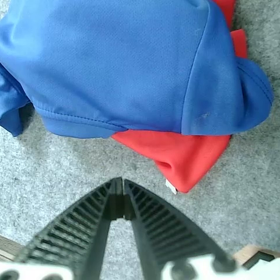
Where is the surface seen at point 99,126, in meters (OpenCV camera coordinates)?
(-0.036, -0.012, 0.235)

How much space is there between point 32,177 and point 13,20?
0.175m

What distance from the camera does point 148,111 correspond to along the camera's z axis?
0.689ft

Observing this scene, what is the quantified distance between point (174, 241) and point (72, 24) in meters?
0.176

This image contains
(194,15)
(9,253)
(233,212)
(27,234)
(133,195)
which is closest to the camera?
(133,195)

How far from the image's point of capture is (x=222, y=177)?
0.825ft

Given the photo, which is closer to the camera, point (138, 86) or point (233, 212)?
point (138, 86)

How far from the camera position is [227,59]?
18.6 cm

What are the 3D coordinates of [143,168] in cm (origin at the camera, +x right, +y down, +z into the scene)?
(0.4, 3.0, 27.6)

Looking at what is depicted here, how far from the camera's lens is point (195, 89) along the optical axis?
0.195 meters

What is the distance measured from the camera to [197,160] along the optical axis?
0.779ft

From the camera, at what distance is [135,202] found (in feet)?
0.351

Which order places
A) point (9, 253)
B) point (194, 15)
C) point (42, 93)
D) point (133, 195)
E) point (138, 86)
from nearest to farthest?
point (133, 195) < point (194, 15) < point (138, 86) < point (42, 93) < point (9, 253)

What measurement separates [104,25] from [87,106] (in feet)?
0.215

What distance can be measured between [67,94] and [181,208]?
0.510ft

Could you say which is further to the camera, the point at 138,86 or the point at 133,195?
the point at 138,86

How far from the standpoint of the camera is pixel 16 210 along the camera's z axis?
32.8cm

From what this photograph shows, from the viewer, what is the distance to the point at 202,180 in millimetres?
258

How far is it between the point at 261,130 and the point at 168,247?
192mm

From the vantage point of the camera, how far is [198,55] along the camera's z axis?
18.3cm

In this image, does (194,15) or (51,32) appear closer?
(194,15)

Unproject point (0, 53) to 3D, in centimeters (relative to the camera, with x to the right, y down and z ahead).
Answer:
(-12.6, -7.8, 23.6)

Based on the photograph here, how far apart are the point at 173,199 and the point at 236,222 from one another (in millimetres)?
62
